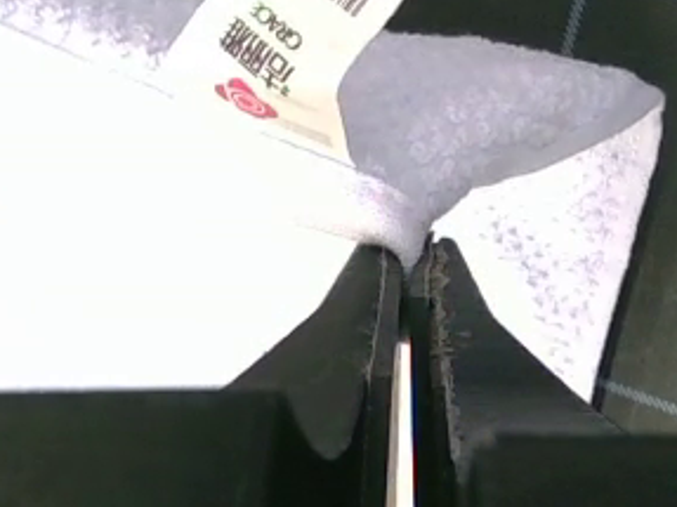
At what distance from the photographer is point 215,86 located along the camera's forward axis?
128 mm

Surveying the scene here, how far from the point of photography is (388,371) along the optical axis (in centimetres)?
9.2

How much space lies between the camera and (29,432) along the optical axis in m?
0.036

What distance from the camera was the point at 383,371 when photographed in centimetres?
9.1

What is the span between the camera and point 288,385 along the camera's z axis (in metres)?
0.086

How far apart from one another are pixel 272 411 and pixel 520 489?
10mm

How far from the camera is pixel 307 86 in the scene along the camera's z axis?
124 mm

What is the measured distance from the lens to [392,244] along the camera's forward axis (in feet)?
0.431

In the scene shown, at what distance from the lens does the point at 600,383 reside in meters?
0.257

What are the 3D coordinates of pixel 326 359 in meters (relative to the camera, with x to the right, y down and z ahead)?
(-0.001, 0.010, 0.093)

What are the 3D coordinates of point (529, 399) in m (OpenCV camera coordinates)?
(0.017, 0.013, 0.083)

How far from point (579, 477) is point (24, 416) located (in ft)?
0.067

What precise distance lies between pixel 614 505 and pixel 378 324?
0.071 metres

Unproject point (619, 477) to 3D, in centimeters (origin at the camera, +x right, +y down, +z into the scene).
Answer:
(1.0, 0.8, 3.3)

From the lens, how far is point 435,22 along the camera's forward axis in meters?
0.260
